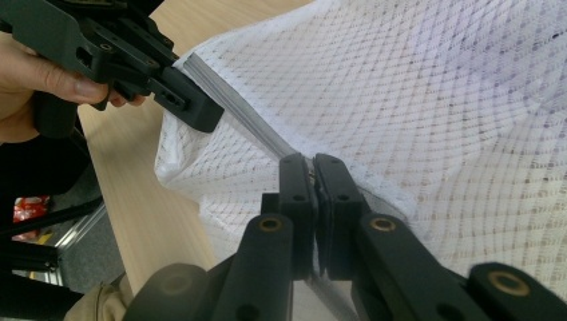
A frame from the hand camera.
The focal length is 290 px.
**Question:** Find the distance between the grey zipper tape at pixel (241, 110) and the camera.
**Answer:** Roughly 14.1 centimeters.

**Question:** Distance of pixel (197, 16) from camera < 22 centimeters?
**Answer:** no

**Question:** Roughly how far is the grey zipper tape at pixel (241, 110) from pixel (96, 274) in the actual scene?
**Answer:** I'd say 131.8 centimeters.

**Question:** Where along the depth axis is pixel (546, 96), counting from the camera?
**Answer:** It's 14.0 centimeters away.

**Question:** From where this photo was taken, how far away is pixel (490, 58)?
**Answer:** I'd estimate 15.4 centimeters.

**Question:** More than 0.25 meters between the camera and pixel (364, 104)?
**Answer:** no

